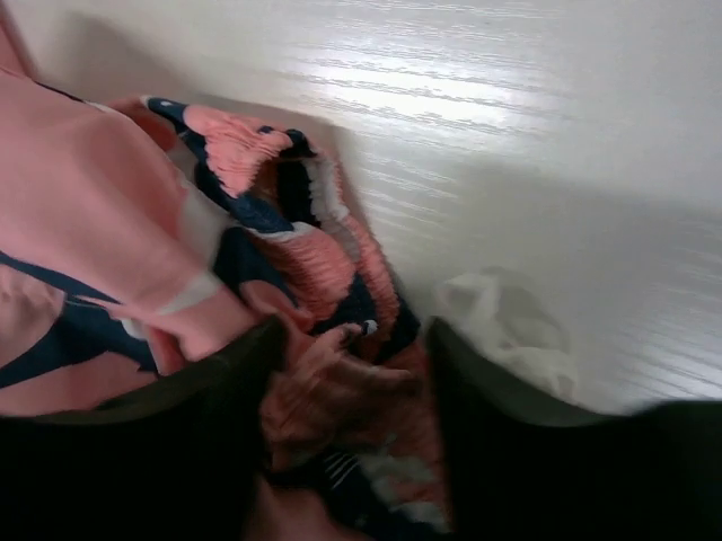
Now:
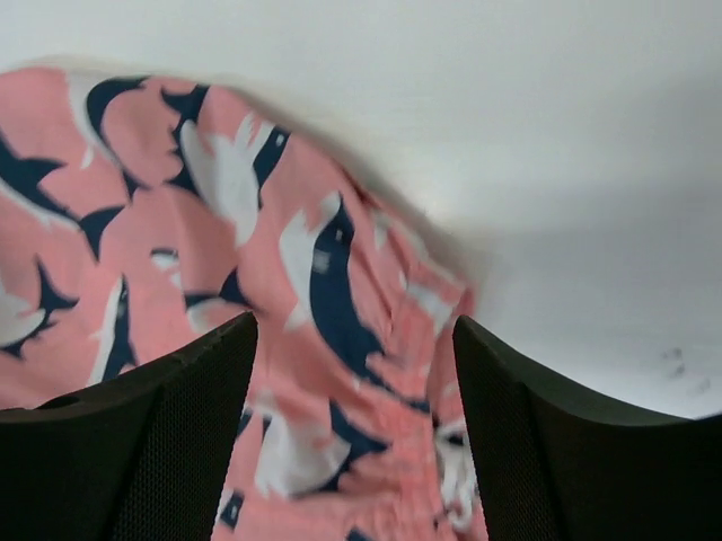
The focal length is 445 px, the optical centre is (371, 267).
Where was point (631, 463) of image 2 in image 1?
on the gripper
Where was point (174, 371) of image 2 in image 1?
on the gripper
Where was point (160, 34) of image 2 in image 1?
out of view
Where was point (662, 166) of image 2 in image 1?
out of view
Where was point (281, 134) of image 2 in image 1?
out of view
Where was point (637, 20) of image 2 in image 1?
out of view
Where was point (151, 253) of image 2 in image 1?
out of view
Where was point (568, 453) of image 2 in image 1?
on the gripper
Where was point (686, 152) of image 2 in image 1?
out of view
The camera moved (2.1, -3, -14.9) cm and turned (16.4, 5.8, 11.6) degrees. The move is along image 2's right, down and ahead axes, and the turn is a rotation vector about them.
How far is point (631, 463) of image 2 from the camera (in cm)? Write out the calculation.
In image 1: it moves with the camera, so can't triangulate
Depth ≈ 4.8 cm
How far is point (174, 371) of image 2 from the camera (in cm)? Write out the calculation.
In image 1: it moves with the camera, so can't triangulate
Depth ≈ 9.3 cm
